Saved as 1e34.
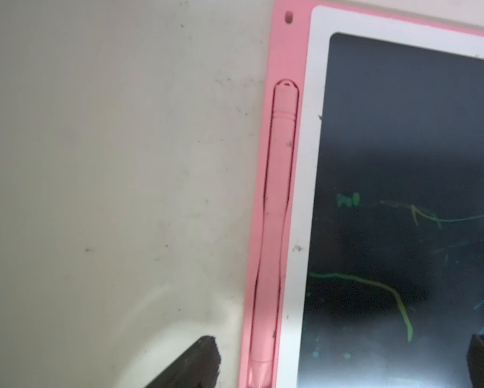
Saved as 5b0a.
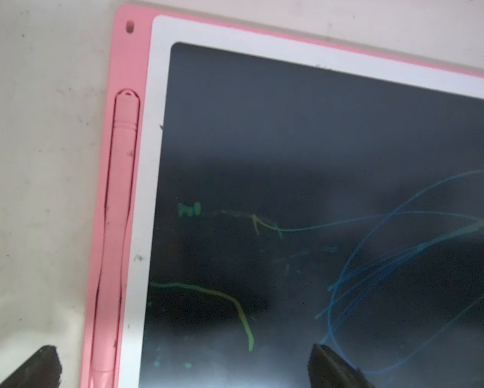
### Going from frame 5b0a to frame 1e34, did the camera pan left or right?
Left

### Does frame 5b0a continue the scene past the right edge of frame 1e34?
Yes

